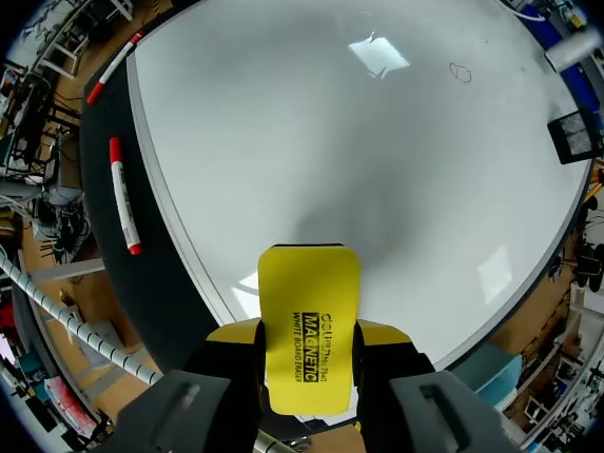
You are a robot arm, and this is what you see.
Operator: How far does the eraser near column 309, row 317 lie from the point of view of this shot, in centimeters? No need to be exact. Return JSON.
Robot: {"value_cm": 9}
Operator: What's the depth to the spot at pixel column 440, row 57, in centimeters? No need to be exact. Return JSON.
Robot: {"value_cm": 16}
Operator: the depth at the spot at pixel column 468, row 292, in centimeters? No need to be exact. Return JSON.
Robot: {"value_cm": 17}
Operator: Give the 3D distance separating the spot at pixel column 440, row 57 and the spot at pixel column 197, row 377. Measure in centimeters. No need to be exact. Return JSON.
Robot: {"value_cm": 33}
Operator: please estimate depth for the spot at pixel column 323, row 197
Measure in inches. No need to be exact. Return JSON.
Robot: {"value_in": 7}
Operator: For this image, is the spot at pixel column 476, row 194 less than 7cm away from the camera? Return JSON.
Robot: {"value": false}
